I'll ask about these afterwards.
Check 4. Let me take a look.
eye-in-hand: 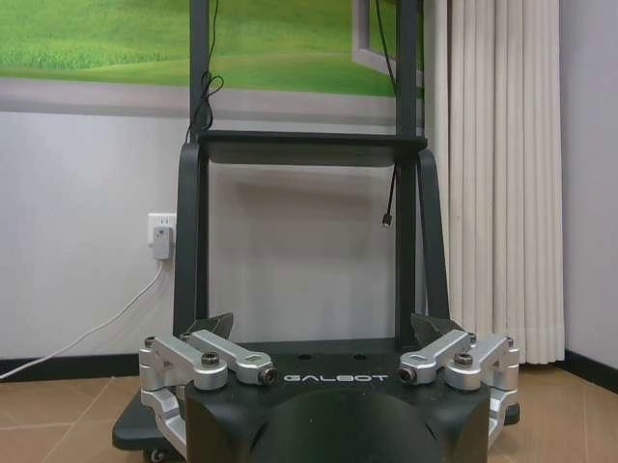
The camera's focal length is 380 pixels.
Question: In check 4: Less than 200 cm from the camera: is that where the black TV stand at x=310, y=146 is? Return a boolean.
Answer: True

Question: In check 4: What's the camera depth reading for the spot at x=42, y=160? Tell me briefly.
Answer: That's 97 cm.

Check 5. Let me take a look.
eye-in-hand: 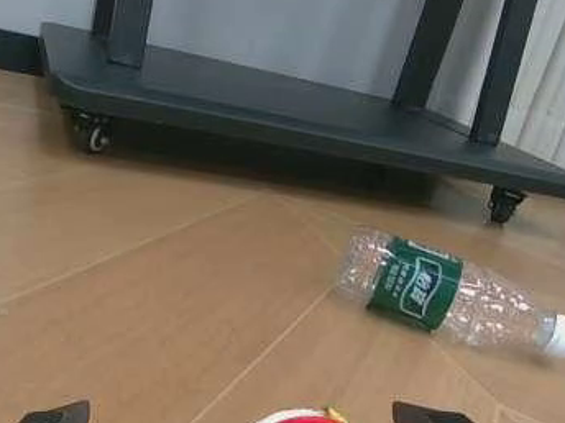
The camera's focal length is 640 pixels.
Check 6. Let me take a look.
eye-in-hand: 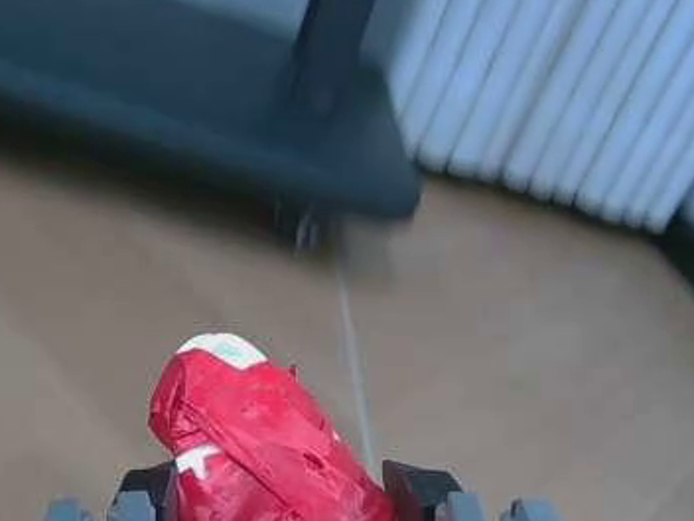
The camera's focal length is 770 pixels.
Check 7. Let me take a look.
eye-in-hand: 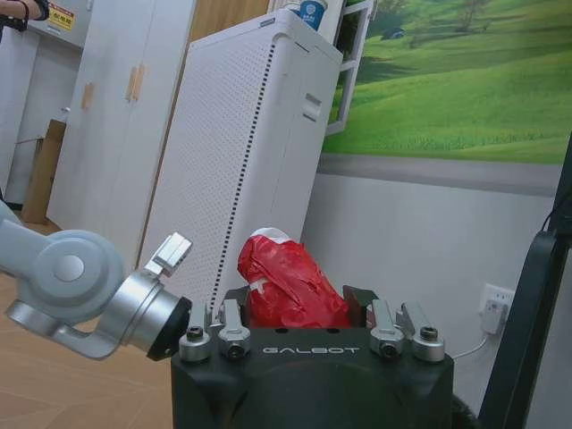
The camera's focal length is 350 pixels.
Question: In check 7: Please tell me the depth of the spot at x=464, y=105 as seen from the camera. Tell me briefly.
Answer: I'd say 107 cm.

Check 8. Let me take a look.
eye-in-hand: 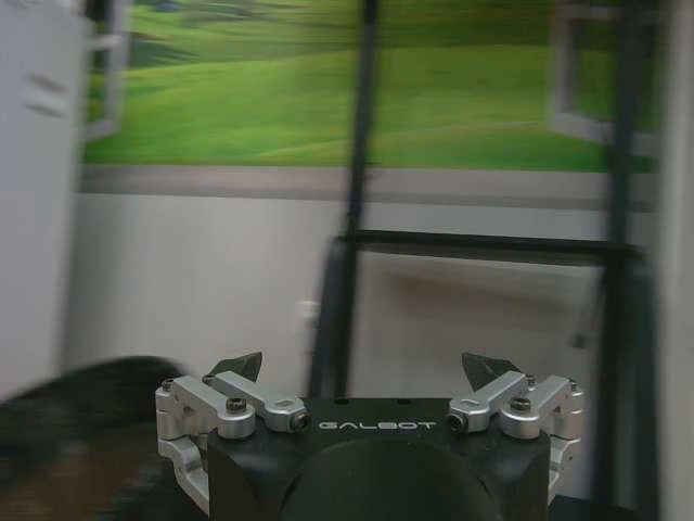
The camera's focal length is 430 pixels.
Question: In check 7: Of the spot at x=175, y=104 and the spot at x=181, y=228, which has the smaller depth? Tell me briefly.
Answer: the spot at x=181, y=228

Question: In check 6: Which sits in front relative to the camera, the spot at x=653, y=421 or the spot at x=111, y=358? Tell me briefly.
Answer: The spot at x=111, y=358, it seems.

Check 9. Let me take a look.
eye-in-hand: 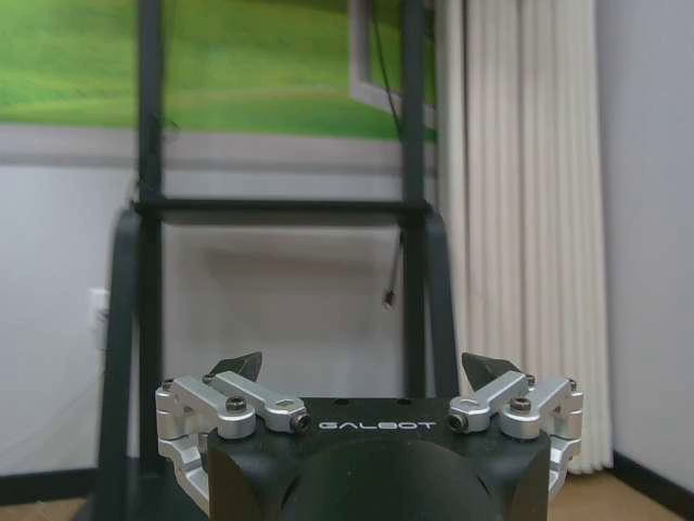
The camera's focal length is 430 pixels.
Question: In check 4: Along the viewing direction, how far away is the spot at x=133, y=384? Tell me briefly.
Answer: About 95 cm from the camera.

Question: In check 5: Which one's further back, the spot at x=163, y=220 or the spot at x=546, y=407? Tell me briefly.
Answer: The spot at x=163, y=220 is the farther one.

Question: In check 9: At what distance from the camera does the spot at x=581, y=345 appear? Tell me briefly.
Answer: Somewhere near 93 cm.

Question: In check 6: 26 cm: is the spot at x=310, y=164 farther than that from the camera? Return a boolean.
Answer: True

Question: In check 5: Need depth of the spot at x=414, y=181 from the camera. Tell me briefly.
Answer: I'd estimate 104 cm.

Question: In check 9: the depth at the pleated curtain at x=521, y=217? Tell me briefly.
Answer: I'd estimate 92 cm.

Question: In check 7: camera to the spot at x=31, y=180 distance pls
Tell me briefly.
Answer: It's about 250 cm away.

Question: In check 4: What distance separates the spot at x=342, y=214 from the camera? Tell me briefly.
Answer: Close to 109 cm.

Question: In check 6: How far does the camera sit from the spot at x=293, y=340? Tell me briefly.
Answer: I'd say 51 cm.

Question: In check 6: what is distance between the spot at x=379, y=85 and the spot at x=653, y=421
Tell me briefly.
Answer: Around 41 cm, point to point.

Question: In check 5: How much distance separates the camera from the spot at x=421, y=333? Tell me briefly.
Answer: Maybe 50 cm.

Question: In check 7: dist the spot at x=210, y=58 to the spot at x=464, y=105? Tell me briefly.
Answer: Roughly 86 cm.

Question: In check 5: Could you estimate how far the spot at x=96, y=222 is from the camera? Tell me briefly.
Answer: The camera is 52 cm from the spot at x=96, y=222.

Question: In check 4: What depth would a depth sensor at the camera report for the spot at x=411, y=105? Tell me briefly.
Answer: It's roughly 96 cm from the lens.

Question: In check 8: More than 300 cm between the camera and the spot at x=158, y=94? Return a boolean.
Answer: False

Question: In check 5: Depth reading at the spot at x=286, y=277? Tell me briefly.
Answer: It's 53 cm away.

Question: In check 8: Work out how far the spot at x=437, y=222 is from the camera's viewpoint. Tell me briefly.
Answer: 101 cm or so.

